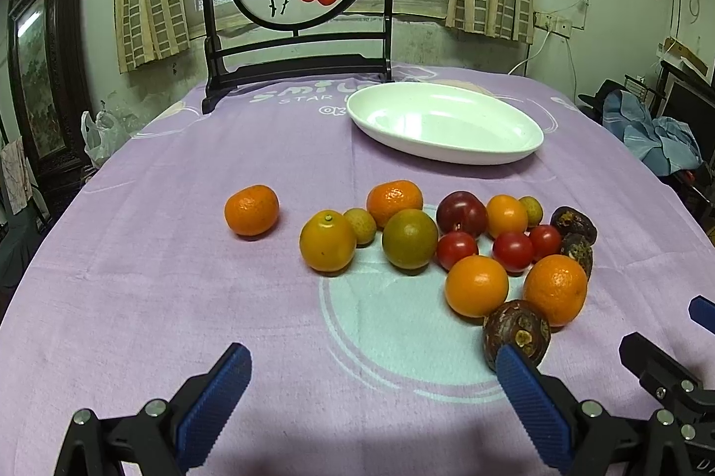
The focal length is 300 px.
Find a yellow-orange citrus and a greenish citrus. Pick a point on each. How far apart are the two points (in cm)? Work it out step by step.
Yellow-orange citrus: pixel (327, 241), depth ≈ 18.3 cm
Greenish citrus: pixel (409, 238), depth ≈ 18.8 cm
Difference across the image ≈ 5.0 cm
Depth difference = 18.8 - 18.3 = 0.5 cm
Straight-line distance = √(difference across the image² + depth difference²) = √(5.0² + 0.5²) = 5.0 cm
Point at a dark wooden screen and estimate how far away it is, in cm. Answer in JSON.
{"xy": [297, 19], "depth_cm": 41.1}
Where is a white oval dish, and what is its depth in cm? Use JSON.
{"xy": [444, 120], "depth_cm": 38.1}
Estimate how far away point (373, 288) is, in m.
0.20
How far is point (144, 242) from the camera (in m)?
0.22
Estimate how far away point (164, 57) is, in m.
0.76
